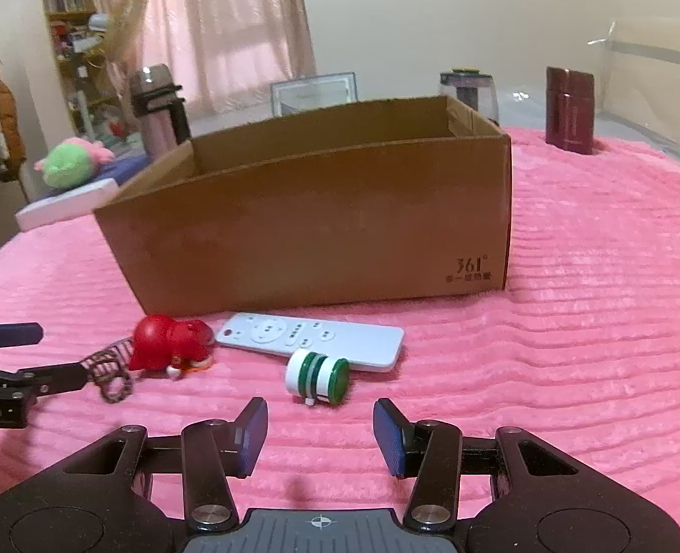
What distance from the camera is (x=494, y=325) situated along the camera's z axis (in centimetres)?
26.4

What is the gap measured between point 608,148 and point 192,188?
2.878 feet

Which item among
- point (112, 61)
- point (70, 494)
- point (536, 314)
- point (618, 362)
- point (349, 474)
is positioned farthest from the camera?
point (112, 61)

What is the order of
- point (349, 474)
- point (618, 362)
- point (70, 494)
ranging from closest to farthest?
1. point (70, 494)
2. point (349, 474)
3. point (618, 362)

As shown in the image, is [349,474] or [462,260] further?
[462,260]

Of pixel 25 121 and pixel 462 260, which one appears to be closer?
pixel 462 260

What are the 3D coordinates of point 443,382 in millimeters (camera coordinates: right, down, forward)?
(68, 68, 232)

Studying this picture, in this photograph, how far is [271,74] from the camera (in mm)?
2002

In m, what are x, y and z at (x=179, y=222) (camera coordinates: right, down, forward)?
(-0.126, -0.045, 0.277)

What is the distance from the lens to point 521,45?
1.181m

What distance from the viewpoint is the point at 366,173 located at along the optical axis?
9.64 inches

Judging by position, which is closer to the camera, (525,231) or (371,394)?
(371,394)

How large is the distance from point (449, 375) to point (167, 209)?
0.242m

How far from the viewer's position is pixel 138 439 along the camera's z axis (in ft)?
0.243

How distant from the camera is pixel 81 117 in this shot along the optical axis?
154.4 centimetres

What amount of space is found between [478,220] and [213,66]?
90.43 inches

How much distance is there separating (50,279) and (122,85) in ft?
7.315

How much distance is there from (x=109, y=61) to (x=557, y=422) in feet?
7.841

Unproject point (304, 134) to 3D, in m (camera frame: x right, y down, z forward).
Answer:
(-0.041, -0.176, 0.440)

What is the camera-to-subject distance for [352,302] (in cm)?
31.3

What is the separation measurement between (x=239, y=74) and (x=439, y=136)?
2038 mm

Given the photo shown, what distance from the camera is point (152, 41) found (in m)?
1.845

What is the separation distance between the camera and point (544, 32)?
1.127 meters
